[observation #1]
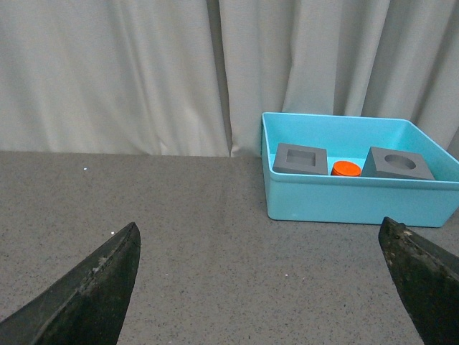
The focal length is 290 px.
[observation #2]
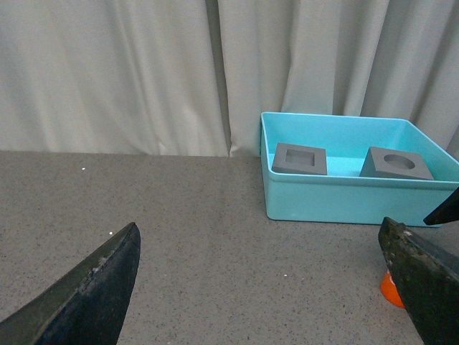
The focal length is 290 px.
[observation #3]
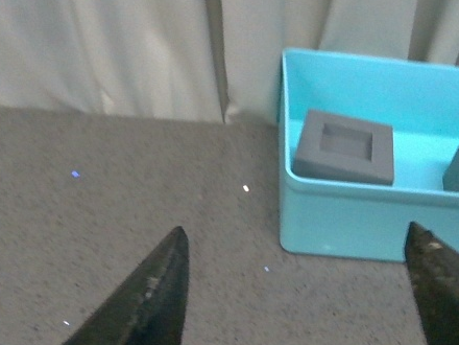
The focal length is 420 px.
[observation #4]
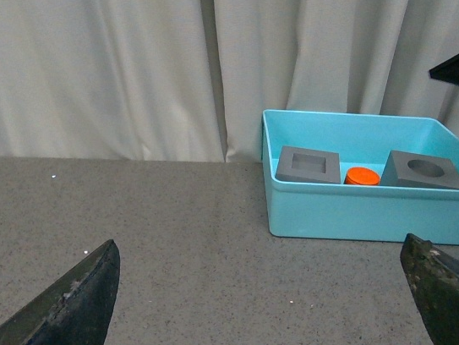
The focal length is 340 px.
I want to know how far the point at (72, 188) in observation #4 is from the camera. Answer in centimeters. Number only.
57.3
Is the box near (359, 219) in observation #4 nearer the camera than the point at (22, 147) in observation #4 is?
Yes
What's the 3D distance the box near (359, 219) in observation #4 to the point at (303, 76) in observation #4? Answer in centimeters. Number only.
26.8
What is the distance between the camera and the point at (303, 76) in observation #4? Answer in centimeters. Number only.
58.8
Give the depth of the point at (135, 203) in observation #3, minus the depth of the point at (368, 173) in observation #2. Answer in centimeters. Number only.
-8.3
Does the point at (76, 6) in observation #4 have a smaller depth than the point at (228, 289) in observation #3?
No
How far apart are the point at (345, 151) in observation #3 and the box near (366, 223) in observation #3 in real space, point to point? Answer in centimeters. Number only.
7.8
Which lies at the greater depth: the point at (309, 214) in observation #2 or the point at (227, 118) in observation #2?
point at (227, 118) in observation #2
